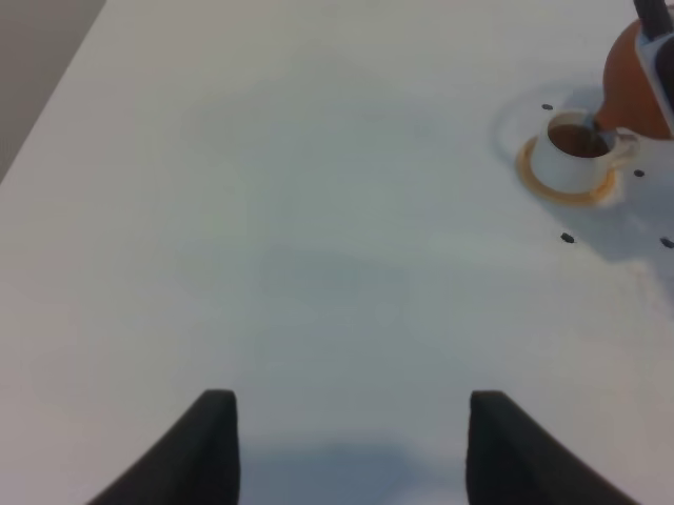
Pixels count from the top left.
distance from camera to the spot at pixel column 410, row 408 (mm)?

About 344 mm.

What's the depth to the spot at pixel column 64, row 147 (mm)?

About 471 mm.

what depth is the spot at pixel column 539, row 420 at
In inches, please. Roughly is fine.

About 13 in.

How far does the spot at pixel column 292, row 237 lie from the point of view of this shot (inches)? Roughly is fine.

About 16 in.

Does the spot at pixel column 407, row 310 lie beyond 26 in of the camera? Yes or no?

No.

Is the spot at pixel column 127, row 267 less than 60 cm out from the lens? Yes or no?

Yes.

